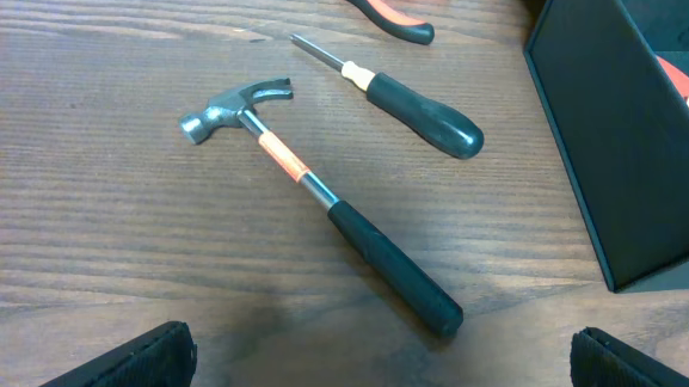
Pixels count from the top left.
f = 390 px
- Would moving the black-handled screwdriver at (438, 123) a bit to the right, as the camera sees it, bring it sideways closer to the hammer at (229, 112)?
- no
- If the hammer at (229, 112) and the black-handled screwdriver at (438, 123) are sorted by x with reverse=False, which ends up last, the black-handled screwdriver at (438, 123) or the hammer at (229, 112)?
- the black-handled screwdriver
